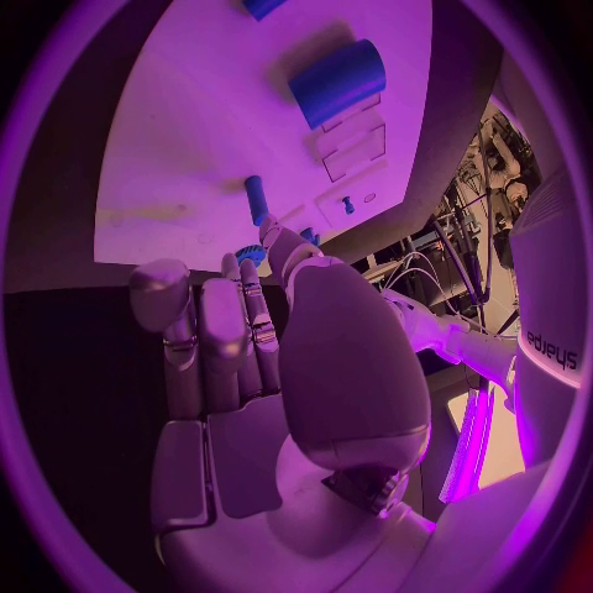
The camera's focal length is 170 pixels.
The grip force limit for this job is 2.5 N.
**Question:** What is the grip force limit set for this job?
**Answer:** The grip force limit is 2.5 N.

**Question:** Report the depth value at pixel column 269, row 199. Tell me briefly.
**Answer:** About 19.6 centimeters.

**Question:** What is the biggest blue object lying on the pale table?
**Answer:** It is a thick blue cylinder.

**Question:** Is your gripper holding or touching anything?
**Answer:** The tip of your thumb appears to be at the end of a slim blue cylinder, but I can't tell for sure whether it is touching it.

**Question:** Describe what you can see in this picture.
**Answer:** Under purple light, your robotic hand with several fingers reaches toward a pale table holding blue cylinders and other small blue parts, with another robot arm and cluttered equipment off to the right.

